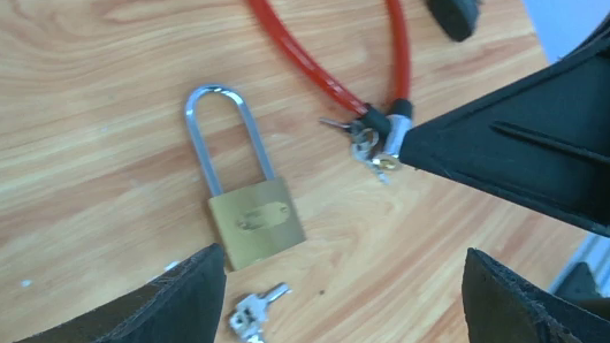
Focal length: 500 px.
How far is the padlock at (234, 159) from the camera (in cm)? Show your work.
Real span ≈ 11.7 cm
Edge pixels: (208, 85), (269, 256)
Apparent span = √((269 − 208)² + (256 − 85)²) = 182 px
Depth = focal length × real span ÷ apparent span = 500 × 11.7 ÷ 182 = 32.1 cm
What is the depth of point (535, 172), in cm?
17.7
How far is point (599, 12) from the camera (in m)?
0.659
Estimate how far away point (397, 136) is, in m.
0.397
